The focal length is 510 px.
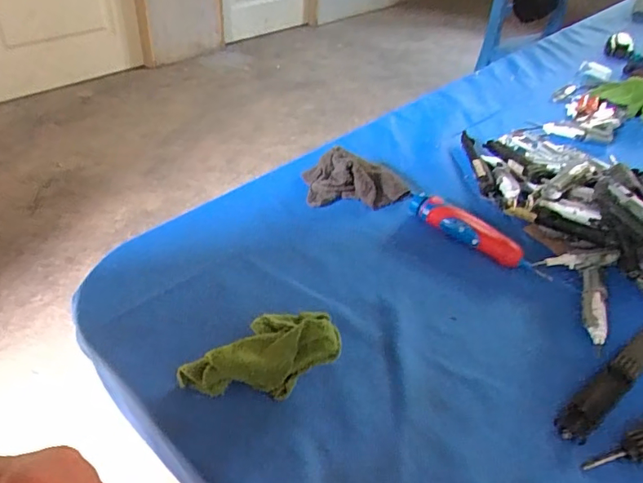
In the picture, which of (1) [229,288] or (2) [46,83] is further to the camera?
(2) [46,83]

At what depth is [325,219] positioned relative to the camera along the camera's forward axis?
0.551 meters

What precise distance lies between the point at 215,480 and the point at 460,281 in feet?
0.923

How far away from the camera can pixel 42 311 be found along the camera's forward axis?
1263 mm

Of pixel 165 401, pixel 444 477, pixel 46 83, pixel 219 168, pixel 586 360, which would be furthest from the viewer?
pixel 46 83

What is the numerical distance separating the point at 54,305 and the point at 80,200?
46.0cm

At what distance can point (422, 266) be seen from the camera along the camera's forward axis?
1.656ft

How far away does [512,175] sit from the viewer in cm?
60.1

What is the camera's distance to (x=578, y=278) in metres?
0.486

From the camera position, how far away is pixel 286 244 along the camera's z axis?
1.717 ft

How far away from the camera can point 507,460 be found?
1.148 feet

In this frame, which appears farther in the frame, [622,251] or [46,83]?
[46,83]

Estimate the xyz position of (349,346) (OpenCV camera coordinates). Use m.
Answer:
(0.023, 0.087, 0.422)

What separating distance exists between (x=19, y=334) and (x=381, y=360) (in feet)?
3.806

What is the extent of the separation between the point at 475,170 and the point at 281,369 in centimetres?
39.7

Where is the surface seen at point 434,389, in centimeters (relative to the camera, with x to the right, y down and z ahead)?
(8.8, 11.5, 39.3)

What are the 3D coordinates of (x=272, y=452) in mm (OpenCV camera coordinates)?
(-34, 144, 346)

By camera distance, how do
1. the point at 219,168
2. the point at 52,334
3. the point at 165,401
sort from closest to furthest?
the point at 165,401
the point at 52,334
the point at 219,168

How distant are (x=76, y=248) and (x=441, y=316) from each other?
4.121ft

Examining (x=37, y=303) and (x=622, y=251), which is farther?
(x=37, y=303)

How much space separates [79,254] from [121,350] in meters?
1.120

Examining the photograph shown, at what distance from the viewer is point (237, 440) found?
35.0 cm

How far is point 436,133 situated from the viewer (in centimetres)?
71.5
